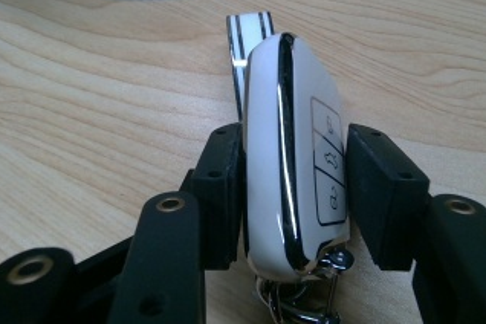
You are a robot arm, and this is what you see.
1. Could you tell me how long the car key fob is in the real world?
2.4 in
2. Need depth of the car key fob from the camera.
2.8 in
